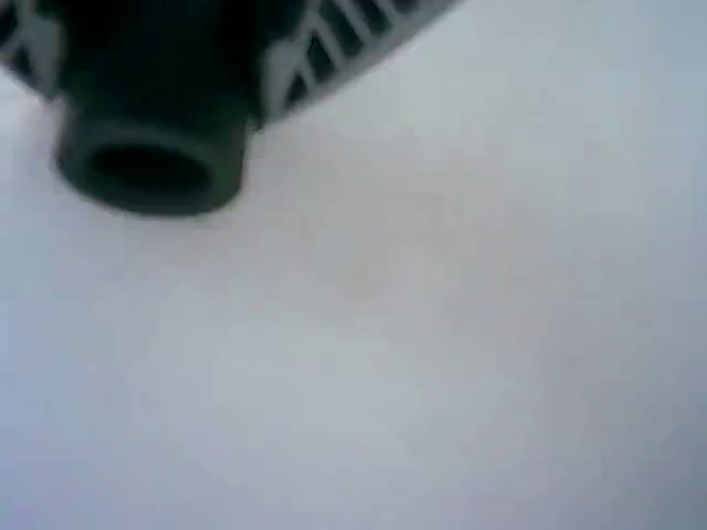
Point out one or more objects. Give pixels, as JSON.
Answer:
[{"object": "black tubular sleeve", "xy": [149, 166]}]

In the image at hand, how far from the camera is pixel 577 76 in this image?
0.433 ft

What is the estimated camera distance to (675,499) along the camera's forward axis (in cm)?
16.7

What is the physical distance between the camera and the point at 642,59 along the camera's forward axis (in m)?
0.129
